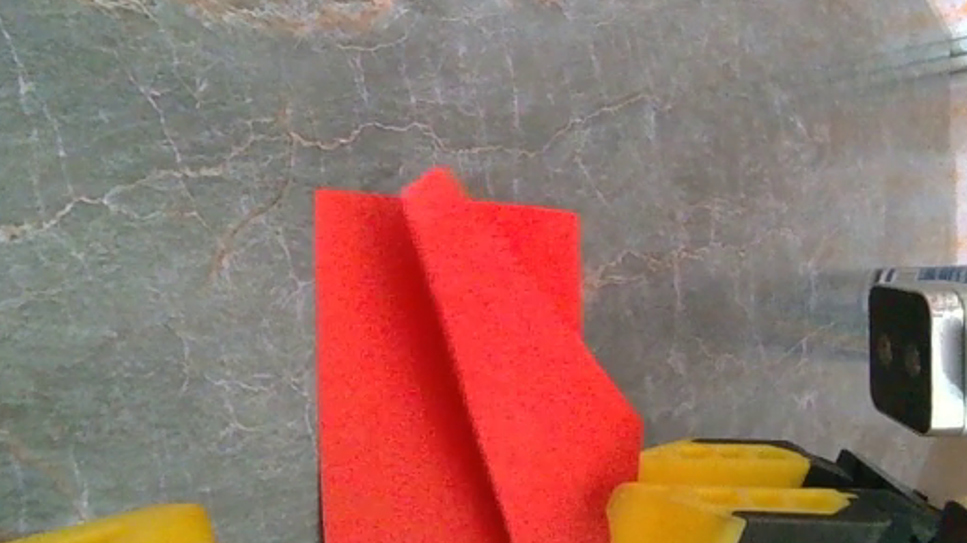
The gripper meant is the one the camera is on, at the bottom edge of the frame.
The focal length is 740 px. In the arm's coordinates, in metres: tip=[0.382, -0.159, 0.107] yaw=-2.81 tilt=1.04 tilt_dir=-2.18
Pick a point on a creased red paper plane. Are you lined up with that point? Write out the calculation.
Creased red paper plane: pixel (480, 441)
Spot straight below the gripper: (209, 463)
Error right in the picture ~ 0.065 m
Error up in the picture ~ -0.002 m
Picture right, in the arm's axes = (cos(yaw), sin(yaw)) = (cos(-2.81), sin(-2.81)) = (-0.946, -0.326)
Picture up, in the arm's axes = (-sin(yaw), cos(yaw)) = (0.326, -0.946)
Move = error right * picture right + error up * picture up = 0.065 * (-0.946, -0.326) + (-0.002) * (0.326, -0.946) = (-0.062, -0.019) m
New position = tip + move = (0.382, -0.159) + (-0.062, -0.019) = (0.320, -0.178) m
Distance to move = sqrt((-0.062)**2 + (-0.019)**2) = 0.065 m
Lined up (within 0.02 m)? 0.065 >= 0.02, so no
